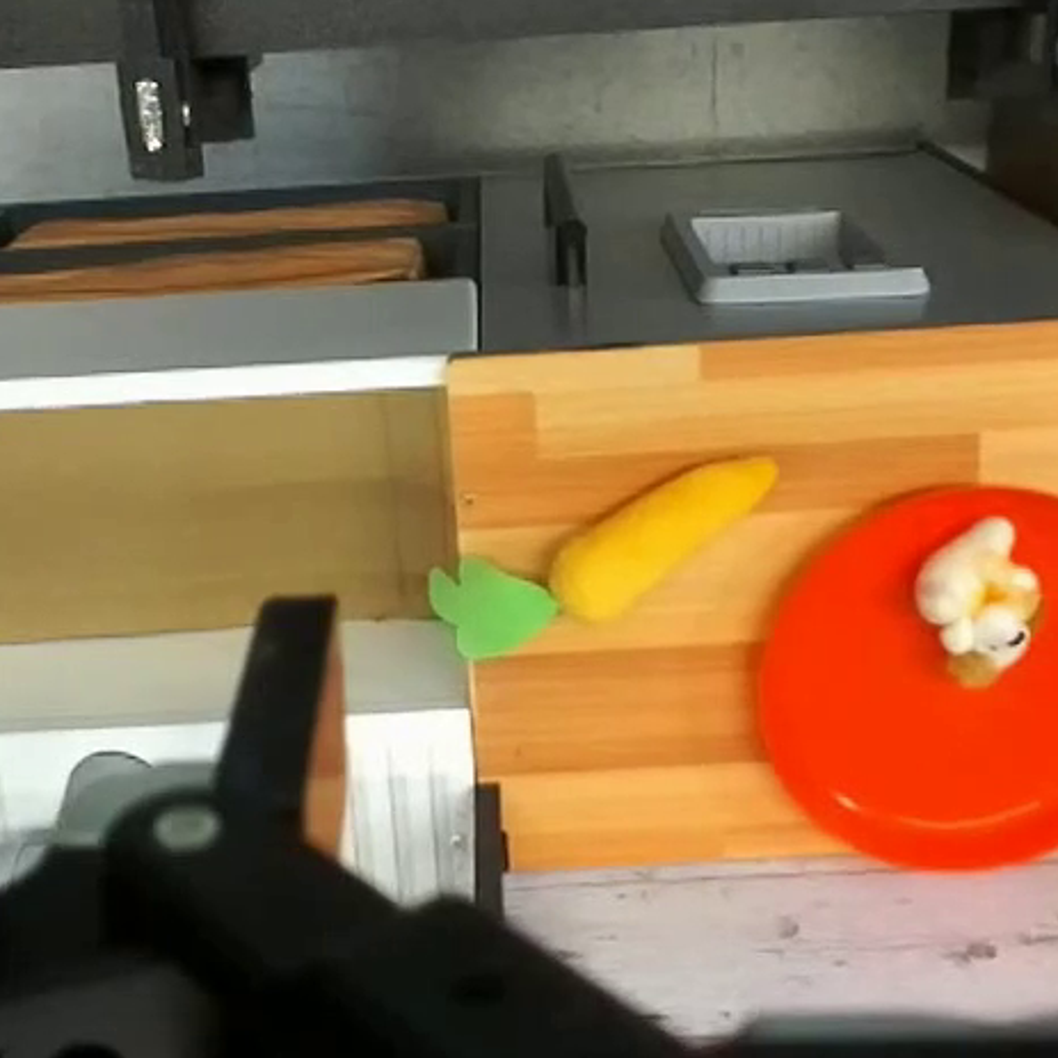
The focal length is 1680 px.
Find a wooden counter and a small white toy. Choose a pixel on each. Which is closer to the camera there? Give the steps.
Wooden counter: at (636, 805), depth ≈ 77.4 cm
Small white toy: at (974, 595), depth ≈ 68.0 cm
Compare the depths: 68.0 < 77.4
Closer: small white toy
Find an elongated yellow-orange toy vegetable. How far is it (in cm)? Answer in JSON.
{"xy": [663, 533], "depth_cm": 70.6}
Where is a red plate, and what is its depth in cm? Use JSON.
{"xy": [885, 764], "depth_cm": 75.5}
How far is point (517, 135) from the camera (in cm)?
128.1
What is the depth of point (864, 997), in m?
0.703
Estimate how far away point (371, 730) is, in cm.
76.0
